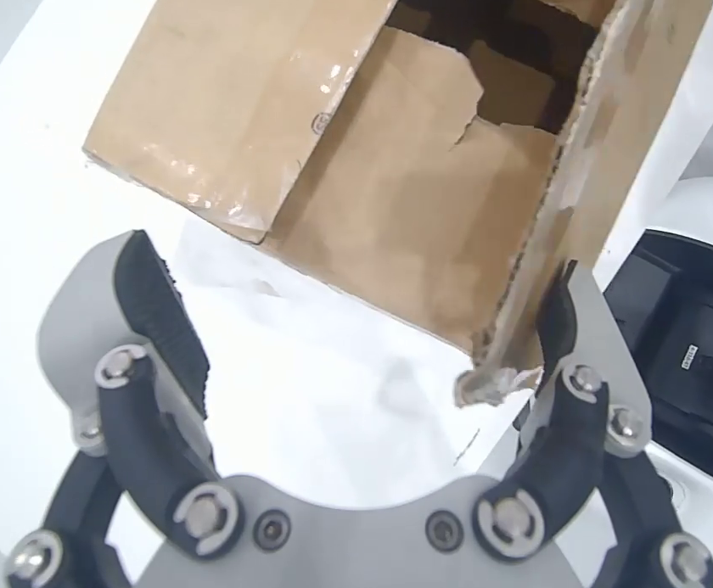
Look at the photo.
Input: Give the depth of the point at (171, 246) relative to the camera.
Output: 36.7 centimetres.
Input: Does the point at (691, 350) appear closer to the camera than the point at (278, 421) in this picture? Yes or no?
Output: No.
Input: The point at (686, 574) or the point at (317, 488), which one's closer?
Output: The point at (686, 574).
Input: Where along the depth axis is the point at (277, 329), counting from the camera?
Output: 36.1 centimetres.
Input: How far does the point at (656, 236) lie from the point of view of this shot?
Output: 61.7 centimetres.
